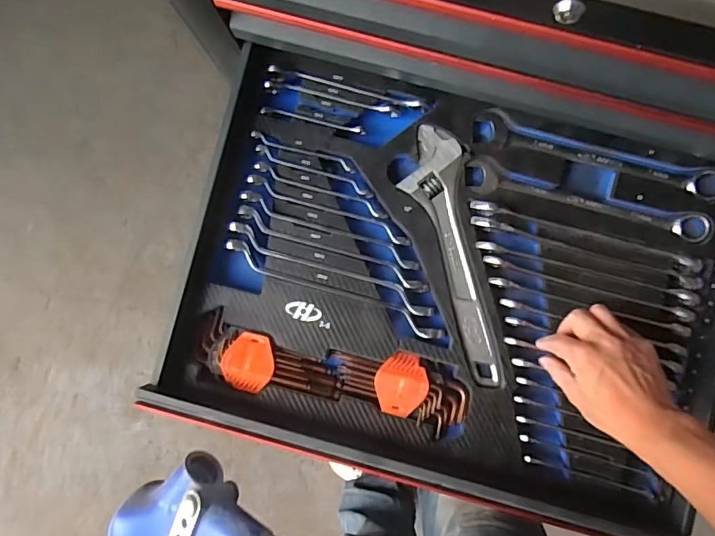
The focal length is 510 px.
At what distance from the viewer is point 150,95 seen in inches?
53.87

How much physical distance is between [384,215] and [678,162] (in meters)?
0.323

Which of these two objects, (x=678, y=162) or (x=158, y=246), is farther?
(x=158, y=246)

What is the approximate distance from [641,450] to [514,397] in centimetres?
14.8

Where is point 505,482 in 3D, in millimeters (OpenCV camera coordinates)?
(161, 233, 553)

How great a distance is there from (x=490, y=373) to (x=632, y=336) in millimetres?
153

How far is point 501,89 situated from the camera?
504 mm

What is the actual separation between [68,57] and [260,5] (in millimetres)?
1136

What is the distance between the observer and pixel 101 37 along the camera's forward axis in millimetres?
1303

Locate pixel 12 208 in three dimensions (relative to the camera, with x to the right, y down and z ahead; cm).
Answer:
(-88.8, -15.2, 133.7)

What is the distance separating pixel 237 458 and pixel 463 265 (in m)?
0.951

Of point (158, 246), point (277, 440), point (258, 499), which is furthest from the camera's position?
point (158, 246)

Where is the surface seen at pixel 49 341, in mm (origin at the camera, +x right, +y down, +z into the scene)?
(-796, 190, 1343)

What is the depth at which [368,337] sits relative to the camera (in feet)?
1.847

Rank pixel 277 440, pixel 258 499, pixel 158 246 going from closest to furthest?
pixel 277 440
pixel 258 499
pixel 158 246

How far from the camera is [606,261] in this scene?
0.555 m

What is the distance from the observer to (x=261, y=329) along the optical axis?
0.571 metres

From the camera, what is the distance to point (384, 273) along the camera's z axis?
1.854ft

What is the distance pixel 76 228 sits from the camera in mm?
1348

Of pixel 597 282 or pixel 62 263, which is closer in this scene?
pixel 597 282

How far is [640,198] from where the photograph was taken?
549mm

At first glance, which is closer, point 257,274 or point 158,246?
point 257,274

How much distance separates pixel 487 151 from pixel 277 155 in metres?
0.235
